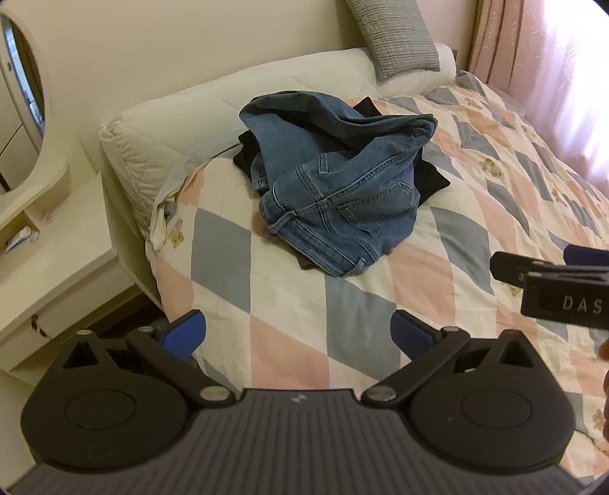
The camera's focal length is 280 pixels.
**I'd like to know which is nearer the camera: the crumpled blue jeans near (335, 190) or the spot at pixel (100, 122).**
the crumpled blue jeans near (335, 190)

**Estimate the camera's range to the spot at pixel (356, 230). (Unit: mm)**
474 millimeters

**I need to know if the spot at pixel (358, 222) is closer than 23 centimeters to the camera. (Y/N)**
N

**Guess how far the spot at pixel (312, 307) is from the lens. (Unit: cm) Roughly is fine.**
44 centimeters

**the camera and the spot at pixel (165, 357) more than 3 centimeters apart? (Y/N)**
Y

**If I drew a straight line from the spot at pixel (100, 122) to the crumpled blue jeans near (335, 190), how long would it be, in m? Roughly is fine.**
0.66 meters

